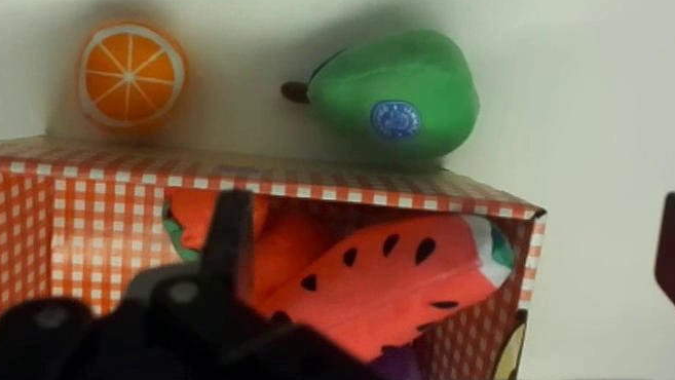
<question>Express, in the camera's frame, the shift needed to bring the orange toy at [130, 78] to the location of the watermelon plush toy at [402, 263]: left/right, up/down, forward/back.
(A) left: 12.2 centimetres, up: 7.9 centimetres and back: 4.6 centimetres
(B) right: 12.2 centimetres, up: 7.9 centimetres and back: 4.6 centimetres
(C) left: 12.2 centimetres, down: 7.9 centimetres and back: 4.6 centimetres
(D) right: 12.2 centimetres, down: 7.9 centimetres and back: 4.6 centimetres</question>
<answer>D</answer>
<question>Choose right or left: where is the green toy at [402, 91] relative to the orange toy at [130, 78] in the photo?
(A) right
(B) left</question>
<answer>A</answer>
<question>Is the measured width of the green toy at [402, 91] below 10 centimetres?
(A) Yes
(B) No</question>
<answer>A</answer>
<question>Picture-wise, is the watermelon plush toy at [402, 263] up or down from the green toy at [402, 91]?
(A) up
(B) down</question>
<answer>B</answer>
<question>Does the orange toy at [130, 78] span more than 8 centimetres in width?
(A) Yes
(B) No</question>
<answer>B</answer>
